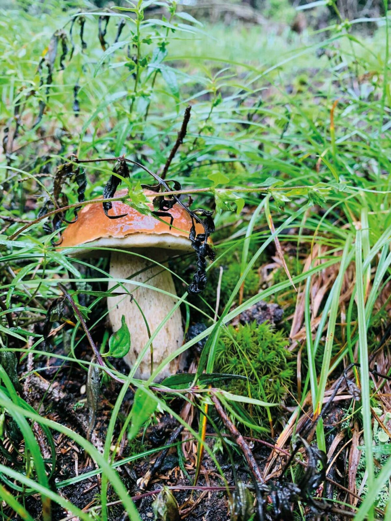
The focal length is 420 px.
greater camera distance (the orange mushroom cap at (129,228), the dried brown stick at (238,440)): The orange mushroom cap
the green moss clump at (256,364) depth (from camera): 31.0 cm
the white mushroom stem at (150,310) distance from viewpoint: 33.9 cm
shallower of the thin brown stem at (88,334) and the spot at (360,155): The thin brown stem at (88,334)
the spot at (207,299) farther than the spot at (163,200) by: 12.0 cm
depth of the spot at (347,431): 27.8 cm
